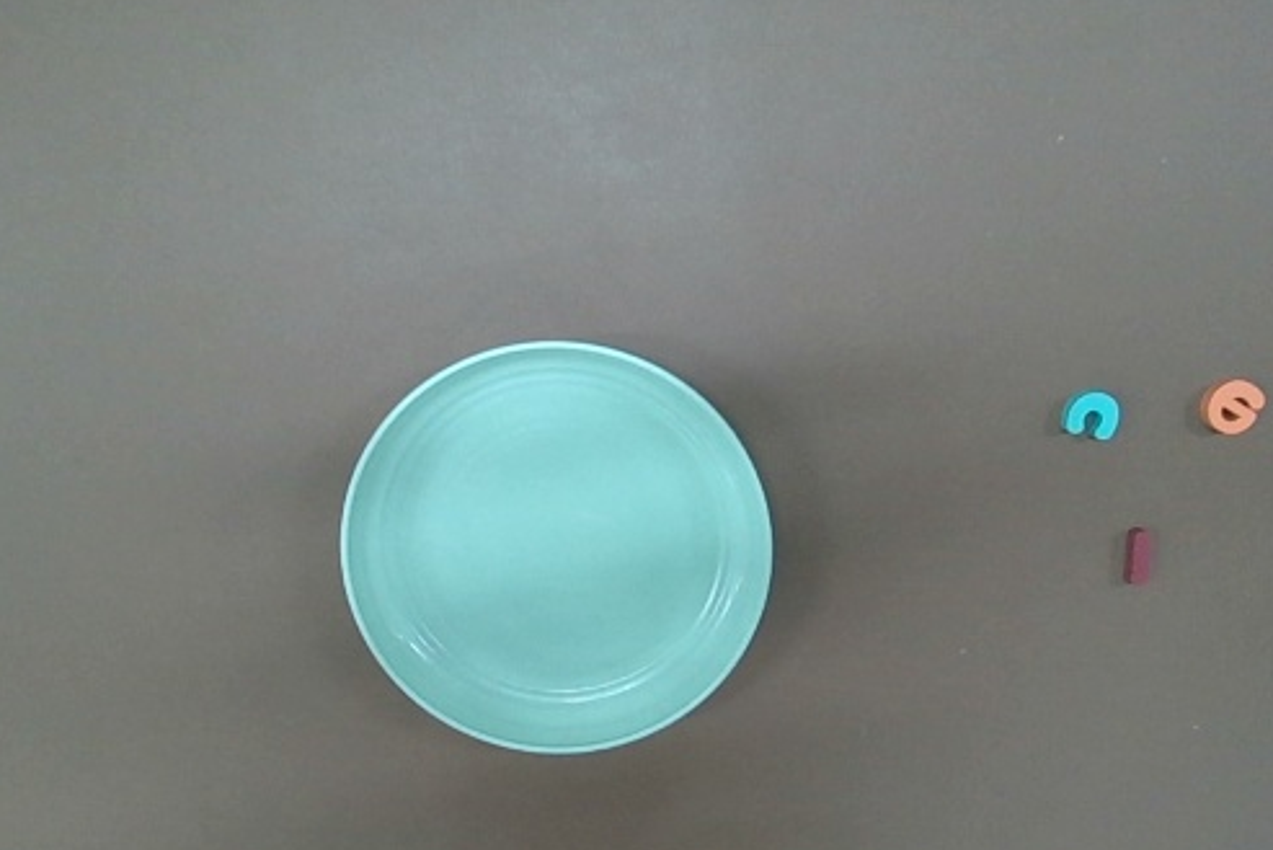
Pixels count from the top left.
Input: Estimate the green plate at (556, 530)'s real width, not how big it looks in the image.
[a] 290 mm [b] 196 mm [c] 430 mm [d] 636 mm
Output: b
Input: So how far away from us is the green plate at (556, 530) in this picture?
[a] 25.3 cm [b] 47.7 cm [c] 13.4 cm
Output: b
